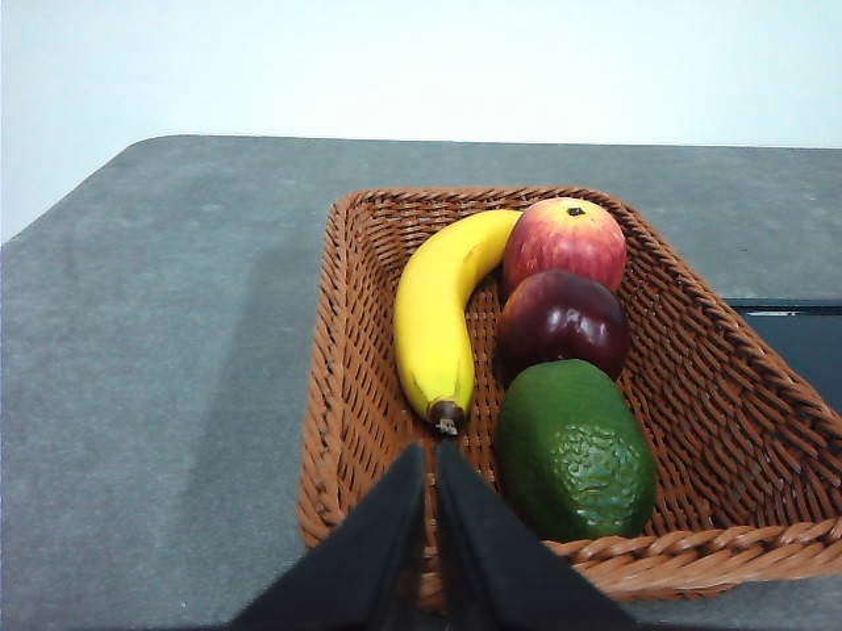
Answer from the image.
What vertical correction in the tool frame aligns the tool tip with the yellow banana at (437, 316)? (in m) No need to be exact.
The up/down offset of the yellow banana at (437, 316) from the tool axis, in gripper coordinates, is 0.03 metres down.
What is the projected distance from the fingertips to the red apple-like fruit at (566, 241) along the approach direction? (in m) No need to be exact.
Something like 0.21 metres.
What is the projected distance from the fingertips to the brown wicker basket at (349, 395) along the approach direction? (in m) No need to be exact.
Something like 0.10 metres.
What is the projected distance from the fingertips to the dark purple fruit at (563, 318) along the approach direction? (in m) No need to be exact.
Something like 0.15 metres.
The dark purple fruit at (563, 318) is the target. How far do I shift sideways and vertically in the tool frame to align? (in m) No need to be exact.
The gripper should go 0.06 metres right and 0.03 metres down.
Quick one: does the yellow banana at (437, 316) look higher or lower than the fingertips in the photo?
In the photo, the yellow banana at (437, 316) appears higher than the fingertips.
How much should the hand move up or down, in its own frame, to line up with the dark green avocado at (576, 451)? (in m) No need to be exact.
It's 0.05 metres down.
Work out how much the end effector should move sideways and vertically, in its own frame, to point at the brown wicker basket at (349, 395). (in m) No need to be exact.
It's 0.03 metres left and 0.04 metres down.
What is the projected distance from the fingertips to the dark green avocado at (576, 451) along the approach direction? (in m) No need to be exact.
Something like 0.07 metres.
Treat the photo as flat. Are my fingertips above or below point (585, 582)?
In the photo, the fingertips are above point (585, 582).
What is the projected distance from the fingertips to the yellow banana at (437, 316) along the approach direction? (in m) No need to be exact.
Something like 0.17 metres.
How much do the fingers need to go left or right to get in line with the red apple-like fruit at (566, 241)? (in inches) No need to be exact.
Roughly 3 inches right.
